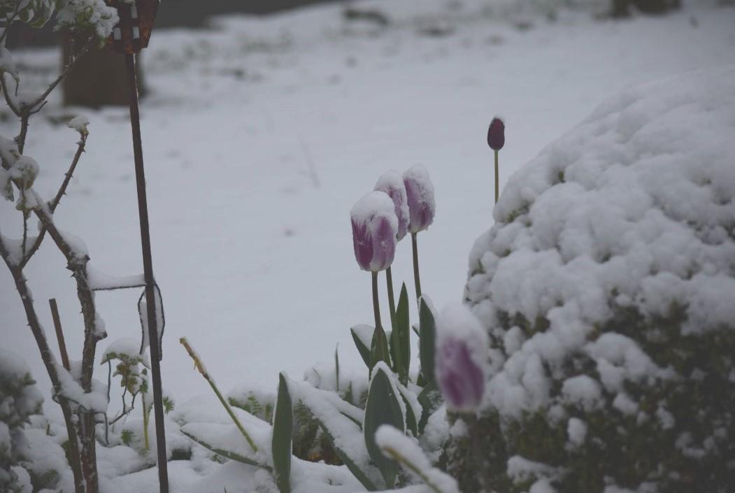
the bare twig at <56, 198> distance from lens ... 79 cm.
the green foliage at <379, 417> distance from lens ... 82 cm.
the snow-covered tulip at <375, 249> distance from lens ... 83 cm.
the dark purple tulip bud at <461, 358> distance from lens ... 62 cm.
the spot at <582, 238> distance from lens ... 72 cm.
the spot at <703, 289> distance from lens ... 67 cm.
